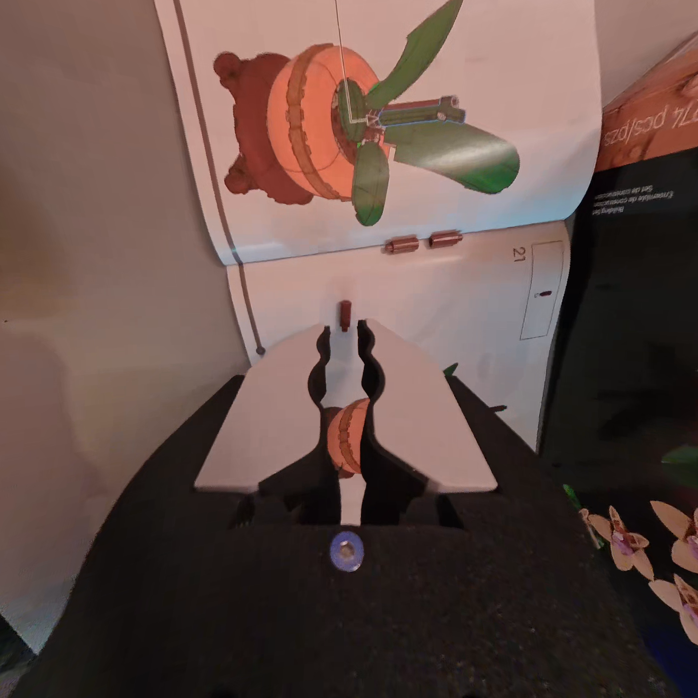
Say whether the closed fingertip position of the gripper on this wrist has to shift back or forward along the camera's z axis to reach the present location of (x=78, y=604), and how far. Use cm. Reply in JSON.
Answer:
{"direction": "back", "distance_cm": 9.7}

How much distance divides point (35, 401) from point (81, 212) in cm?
10.0

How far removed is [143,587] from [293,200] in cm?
13.8

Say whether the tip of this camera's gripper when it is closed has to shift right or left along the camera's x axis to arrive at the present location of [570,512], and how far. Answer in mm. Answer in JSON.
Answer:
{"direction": "right", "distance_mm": 46}

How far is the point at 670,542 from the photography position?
12.9cm

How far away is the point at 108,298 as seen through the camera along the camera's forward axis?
0.139m

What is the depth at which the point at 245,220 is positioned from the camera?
0.135 metres

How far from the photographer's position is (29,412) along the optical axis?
15.2 centimetres

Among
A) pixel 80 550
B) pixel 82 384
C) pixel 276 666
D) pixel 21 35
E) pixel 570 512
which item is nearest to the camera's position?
pixel 276 666

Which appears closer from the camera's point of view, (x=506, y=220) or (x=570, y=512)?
(x=570, y=512)

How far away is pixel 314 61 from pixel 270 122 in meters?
0.029

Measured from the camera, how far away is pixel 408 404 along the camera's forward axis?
0.273 ft

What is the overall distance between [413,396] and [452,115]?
0.130 m

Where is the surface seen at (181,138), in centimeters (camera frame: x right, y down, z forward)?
(-7.0, -8.8, 12.3)

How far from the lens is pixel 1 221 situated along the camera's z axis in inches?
4.87

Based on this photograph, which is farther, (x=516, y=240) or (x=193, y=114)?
(x=516, y=240)

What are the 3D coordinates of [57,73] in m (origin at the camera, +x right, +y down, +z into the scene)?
(-0.110, -0.104, 0.111)

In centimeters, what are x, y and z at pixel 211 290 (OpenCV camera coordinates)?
(-6.8, -2.9, 14.4)

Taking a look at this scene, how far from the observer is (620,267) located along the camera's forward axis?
5.36 inches

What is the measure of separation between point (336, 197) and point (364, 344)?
7.1cm

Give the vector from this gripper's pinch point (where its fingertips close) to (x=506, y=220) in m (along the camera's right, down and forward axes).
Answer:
(0.082, -0.055, 0.006)

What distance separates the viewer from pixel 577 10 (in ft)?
0.411

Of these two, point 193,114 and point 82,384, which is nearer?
point 193,114

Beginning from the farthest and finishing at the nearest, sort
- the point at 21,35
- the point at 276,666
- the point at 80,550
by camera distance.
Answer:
the point at 80,550, the point at 21,35, the point at 276,666

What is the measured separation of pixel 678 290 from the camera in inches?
4.53

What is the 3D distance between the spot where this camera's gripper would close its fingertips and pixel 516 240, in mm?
102

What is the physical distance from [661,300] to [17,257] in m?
0.276
